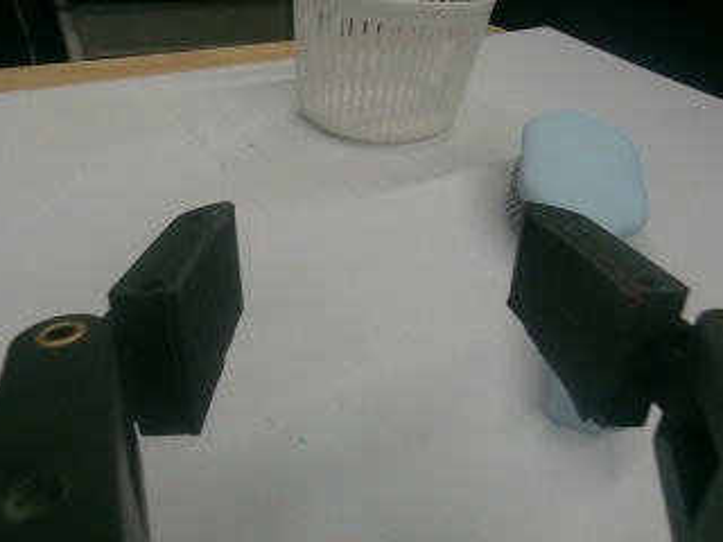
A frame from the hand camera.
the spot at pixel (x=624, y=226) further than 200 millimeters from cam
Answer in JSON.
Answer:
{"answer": true}
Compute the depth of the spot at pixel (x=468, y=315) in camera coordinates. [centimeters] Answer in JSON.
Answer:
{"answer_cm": 23.5}
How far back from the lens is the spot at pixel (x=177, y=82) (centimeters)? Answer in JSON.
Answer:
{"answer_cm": 38.6}
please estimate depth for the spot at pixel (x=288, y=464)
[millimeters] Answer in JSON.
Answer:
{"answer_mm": 168}
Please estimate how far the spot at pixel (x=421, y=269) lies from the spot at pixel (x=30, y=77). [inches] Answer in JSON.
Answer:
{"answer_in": 14.0}
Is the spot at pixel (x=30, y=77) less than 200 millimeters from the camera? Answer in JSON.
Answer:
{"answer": false}
